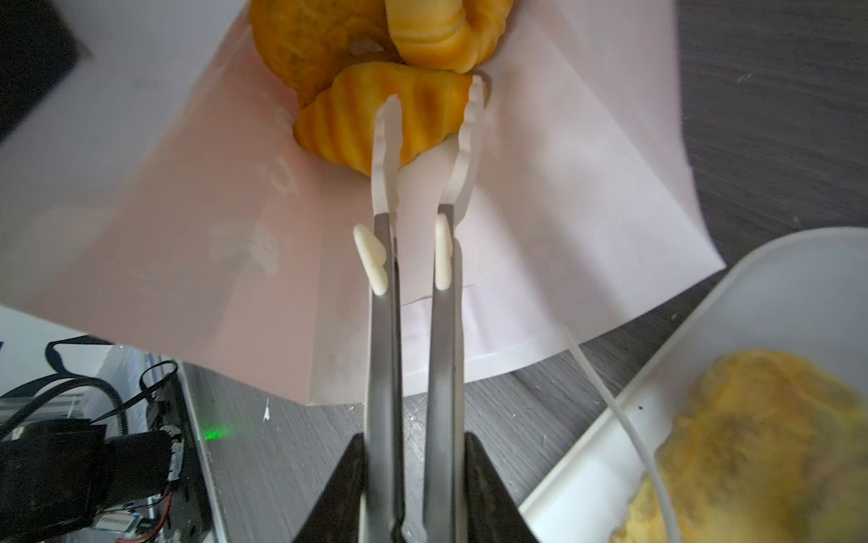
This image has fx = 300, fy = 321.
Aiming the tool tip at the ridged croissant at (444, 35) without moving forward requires 0.019 m to the right and 0.123 m up.
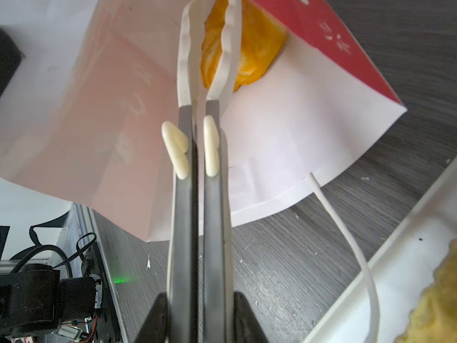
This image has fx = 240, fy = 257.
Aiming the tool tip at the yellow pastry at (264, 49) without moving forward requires 0.058 m to the right and 0.082 m up.
